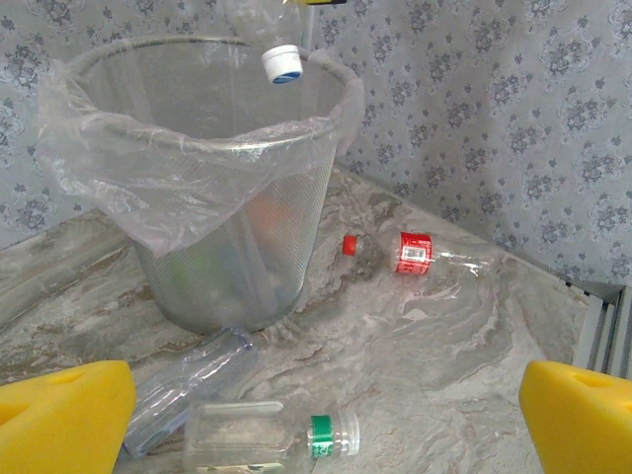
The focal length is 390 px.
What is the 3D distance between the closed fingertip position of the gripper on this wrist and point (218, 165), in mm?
230

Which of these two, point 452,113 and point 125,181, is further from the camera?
point 452,113

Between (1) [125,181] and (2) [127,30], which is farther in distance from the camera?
(2) [127,30]

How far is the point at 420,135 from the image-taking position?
0.744 metres

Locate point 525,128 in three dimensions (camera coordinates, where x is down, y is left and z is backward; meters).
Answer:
(-0.177, -0.333, -0.624)

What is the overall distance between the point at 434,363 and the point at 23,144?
0.599m

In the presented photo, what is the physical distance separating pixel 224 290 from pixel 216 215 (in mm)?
117

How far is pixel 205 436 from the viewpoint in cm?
34.7

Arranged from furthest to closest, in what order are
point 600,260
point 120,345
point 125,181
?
point 600,260
point 120,345
point 125,181

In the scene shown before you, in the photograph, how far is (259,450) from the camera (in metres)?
0.345

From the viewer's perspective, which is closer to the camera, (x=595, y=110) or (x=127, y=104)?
(x=127, y=104)

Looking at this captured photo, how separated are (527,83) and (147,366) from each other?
662 millimetres

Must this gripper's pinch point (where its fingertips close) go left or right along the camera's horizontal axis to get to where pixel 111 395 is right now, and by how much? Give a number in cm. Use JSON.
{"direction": "left", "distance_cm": 4.8}

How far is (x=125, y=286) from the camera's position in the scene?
517 millimetres

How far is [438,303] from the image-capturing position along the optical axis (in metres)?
0.560

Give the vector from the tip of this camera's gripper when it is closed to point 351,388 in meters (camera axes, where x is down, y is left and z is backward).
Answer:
(0.140, -0.034, -0.355)

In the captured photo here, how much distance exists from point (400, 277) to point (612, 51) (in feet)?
1.375

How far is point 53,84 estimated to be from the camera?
0.297 m

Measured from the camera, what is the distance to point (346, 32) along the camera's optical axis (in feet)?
2.399

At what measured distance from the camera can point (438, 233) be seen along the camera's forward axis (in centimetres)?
68.3

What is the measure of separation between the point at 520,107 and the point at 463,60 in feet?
0.393

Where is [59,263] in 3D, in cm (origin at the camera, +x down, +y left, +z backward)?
(3.5, 36.2, -53.2)

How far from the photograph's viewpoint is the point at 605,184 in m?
0.590

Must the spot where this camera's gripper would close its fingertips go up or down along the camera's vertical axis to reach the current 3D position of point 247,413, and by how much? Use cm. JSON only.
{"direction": "down", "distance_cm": 13.9}

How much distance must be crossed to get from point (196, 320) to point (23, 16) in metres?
0.399

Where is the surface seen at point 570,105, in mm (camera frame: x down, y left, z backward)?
(-198, -372, -572)

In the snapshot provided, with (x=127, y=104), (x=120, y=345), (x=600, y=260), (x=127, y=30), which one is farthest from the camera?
(x=600, y=260)
